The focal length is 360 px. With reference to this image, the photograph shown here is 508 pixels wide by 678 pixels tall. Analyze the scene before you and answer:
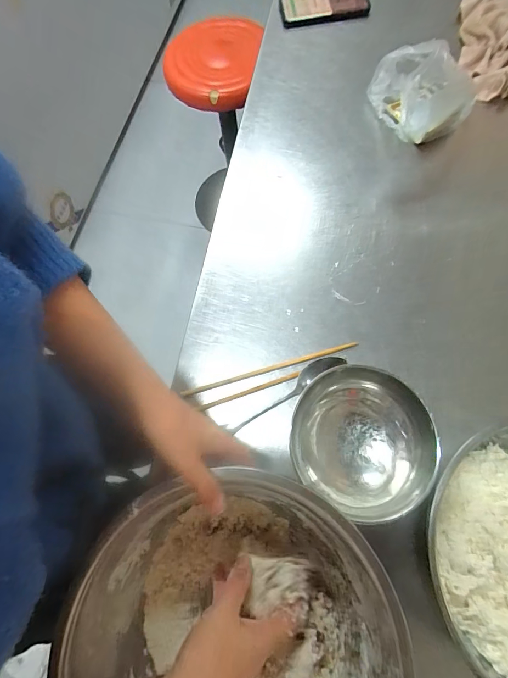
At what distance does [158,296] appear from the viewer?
1541mm

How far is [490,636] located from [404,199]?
0.53 meters

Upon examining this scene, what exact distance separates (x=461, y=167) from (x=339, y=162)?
19.4 cm

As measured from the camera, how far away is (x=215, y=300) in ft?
1.63

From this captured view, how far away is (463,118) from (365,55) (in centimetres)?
21.6

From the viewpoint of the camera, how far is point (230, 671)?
26.0cm

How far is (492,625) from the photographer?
0.33 m

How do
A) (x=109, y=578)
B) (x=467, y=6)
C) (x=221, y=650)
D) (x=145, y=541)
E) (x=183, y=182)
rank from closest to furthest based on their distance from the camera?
1. (x=221, y=650)
2. (x=109, y=578)
3. (x=145, y=541)
4. (x=467, y=6)
5. (x=183, y=182)

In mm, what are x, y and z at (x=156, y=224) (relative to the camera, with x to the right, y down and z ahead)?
(-411, -480, 1503)

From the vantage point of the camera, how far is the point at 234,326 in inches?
19.01

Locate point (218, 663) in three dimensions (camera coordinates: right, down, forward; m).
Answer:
(-0.026, 0.238, 0.261)

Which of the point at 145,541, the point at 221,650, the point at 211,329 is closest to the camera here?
the point at 221,650

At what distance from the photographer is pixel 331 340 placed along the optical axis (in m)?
0.47

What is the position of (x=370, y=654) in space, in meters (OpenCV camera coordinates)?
(0.100, 0.271, 0.307)

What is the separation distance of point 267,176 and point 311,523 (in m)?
0.48

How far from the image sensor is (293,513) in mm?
371

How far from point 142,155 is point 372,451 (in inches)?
61.90

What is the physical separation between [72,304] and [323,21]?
74.5 centimetres

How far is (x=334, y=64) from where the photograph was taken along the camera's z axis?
64.3 centimetres

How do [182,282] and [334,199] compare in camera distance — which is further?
[182,282]

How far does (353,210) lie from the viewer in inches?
20.93

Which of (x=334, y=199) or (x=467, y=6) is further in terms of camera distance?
(x=467, y=6)

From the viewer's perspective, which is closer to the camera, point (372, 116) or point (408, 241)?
point (408, 241)
